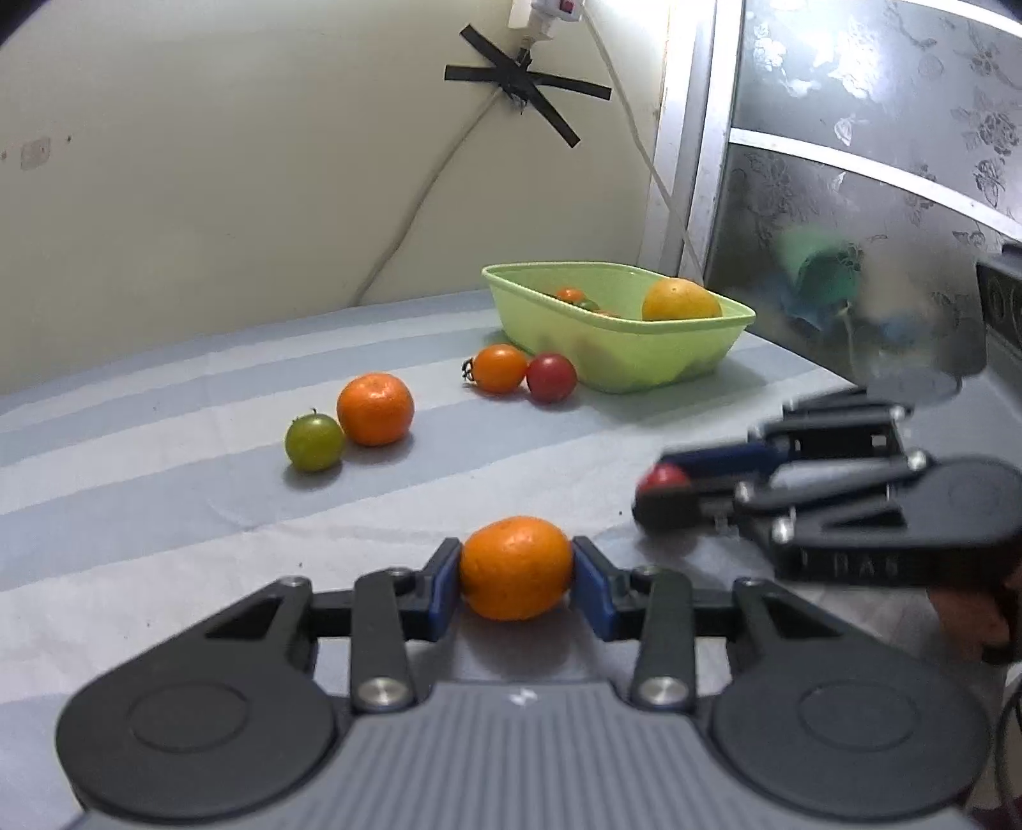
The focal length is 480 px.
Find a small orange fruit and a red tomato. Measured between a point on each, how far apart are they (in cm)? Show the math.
Small orange fruit: pixel (516, 563), depth ≈ 12.2 cm
Red tomato: pixel (551, 378), depth ≈ 26.8 cm
Gap across the image ≈ 6.8 cm
Depth gap = 26.8 - 12.2 = 14.6 cm
Straight-line distance = sqrt(gap across the image^2 + depth gap^2) = sqrt(6.8^2 + 14.6^2) = 16.1 cm
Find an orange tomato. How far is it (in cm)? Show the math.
Location: (498, 367)
Opposite edges: (482, 389), (510, 345)
Apparent size = sqrt((510 - 482)^2 + (389 - 345)^2) = 52 px
True size ≈ 3.1 cm
Distance = focal length * true size / apparent size = 480 * 3.1 / 52 = 28.6 cm
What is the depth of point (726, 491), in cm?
14.7
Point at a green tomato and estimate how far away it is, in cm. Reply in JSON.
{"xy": [313, 442], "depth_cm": 19.2}
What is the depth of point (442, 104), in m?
0.394
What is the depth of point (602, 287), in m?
0.433
